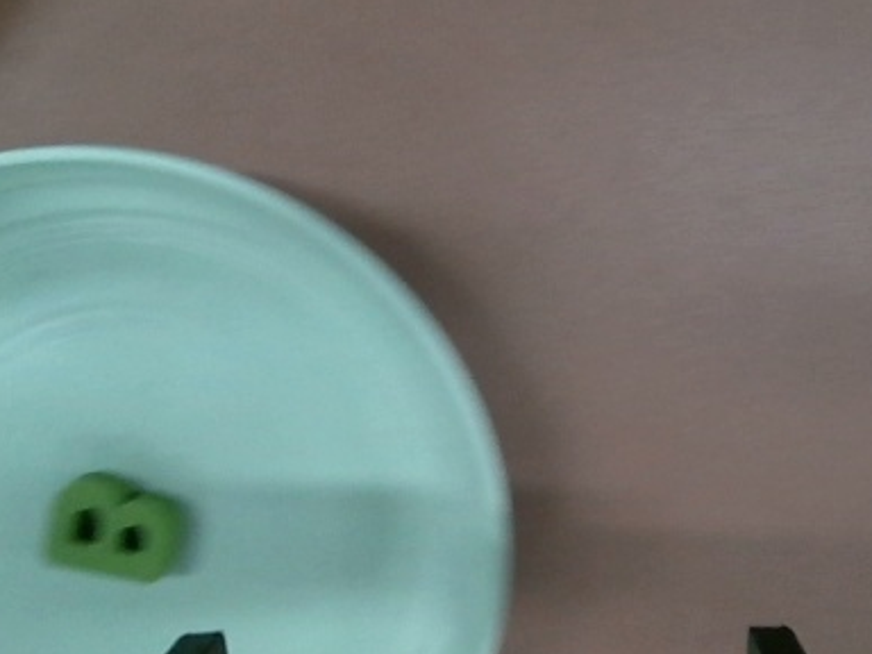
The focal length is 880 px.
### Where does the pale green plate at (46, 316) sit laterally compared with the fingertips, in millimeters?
It's 118 millimeters to the left.

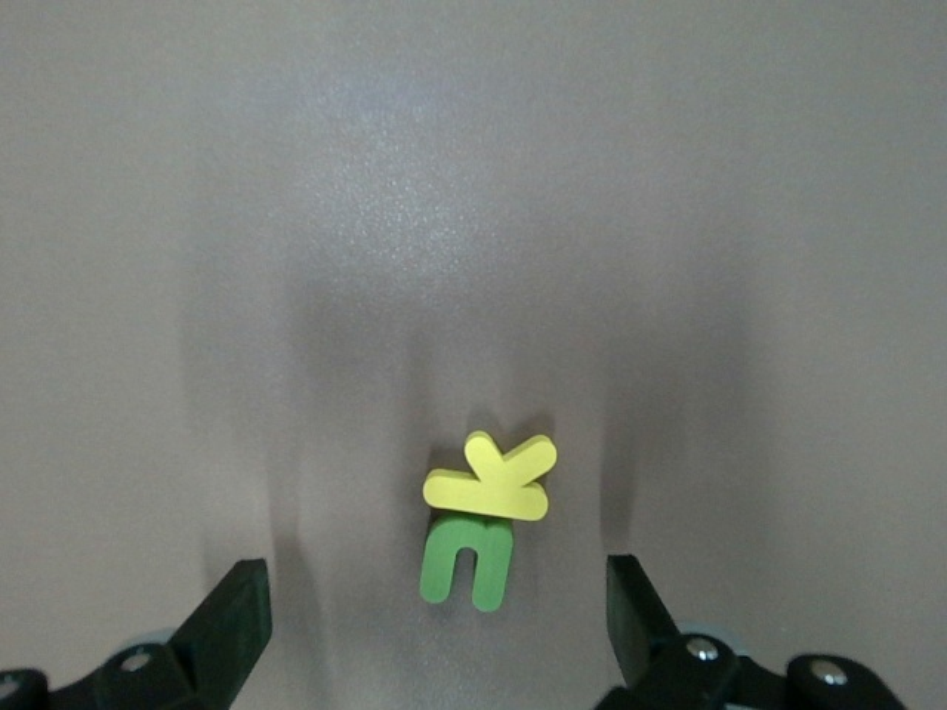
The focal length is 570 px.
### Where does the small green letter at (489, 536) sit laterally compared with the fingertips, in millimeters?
It's 14 millimeters to the right.

